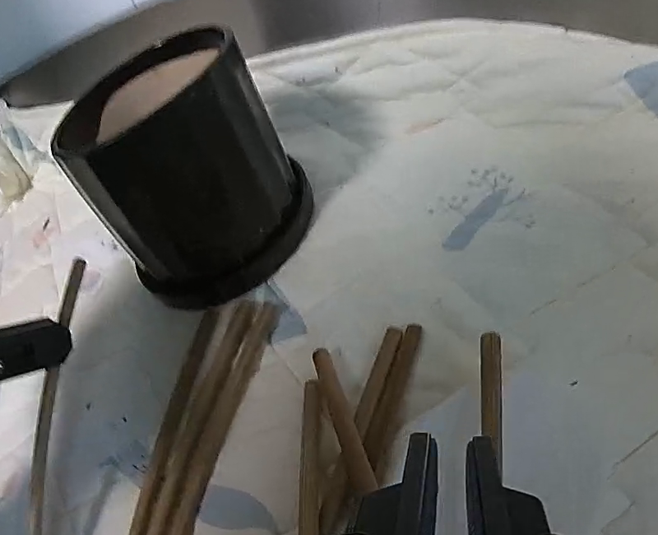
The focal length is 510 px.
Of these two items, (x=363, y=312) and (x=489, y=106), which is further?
(x=489, y=106)

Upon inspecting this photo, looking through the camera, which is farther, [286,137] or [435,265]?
[286,137]

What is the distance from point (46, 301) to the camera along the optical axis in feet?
1.085

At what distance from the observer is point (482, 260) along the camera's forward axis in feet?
0.736

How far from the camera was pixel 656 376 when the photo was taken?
0.531 feet

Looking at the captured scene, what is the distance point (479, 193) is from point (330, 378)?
0.123 meters

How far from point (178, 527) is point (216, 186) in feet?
0.490

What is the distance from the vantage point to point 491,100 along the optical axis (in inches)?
11.03

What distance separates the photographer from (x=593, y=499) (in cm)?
14.4

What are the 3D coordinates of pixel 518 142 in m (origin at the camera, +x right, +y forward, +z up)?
(0.103, 0.264, 0.072)

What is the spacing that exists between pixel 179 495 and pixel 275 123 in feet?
0.823

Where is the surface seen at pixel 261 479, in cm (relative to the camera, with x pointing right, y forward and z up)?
(-3.1, 19.5, -8.5)

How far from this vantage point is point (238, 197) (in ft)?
0.780

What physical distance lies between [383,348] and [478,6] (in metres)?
0.215

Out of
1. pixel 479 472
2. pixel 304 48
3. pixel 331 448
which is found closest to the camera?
pixel 479 472

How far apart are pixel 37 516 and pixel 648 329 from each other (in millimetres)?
310

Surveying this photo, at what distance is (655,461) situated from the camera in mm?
143

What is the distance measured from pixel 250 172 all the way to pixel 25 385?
0.687 ft

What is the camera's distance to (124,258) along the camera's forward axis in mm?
322

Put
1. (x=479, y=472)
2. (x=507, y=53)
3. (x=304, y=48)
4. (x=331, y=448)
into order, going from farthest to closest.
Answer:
(x=304, y=48)
(x=507, y=53)
(x=331, y=448)
(x=479, y=472)

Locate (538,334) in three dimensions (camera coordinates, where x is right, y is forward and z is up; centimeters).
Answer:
(8.5, 19.3, -2.7)

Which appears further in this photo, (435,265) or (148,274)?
(148,274)

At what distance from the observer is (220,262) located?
25.3cm
